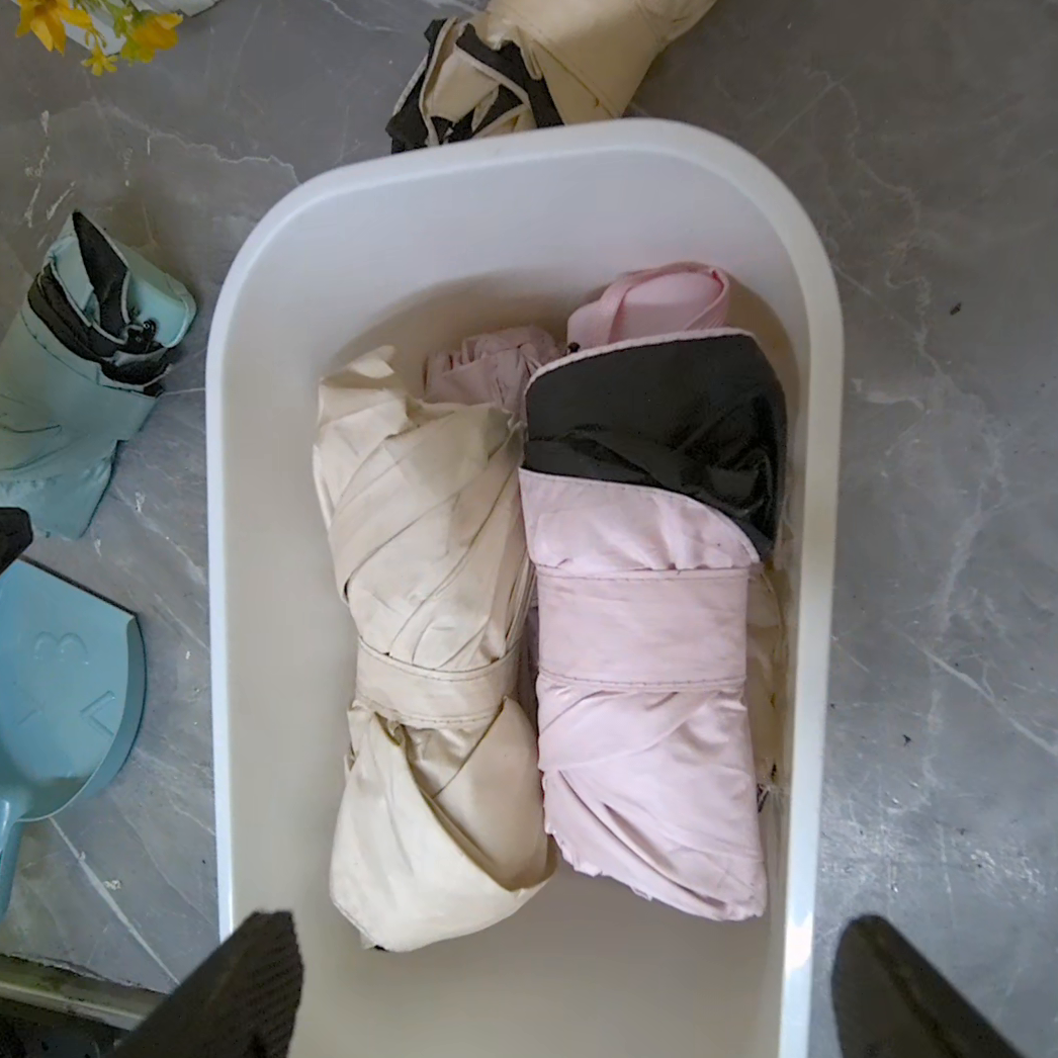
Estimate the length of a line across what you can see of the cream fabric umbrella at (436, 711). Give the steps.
True size: about 15.9 cm
Edge pixels: (425, 401), (445, 938)
Size in the image = sqrt((445 - 425)^2 + (938 - 401)^2) = 537 px
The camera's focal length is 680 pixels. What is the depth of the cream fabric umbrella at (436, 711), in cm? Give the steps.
Depth = focal length * true size / size in the image = 680 * 15.9 / 537 = 20.1 cm
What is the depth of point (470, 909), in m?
0.216
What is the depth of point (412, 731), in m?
0.209
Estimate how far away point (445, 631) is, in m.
0.198
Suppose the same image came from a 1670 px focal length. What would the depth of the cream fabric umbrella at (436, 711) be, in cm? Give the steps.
Depth = focal length * true size / size in the image = 1670 * 15.9 / 537 = 49.4 cm
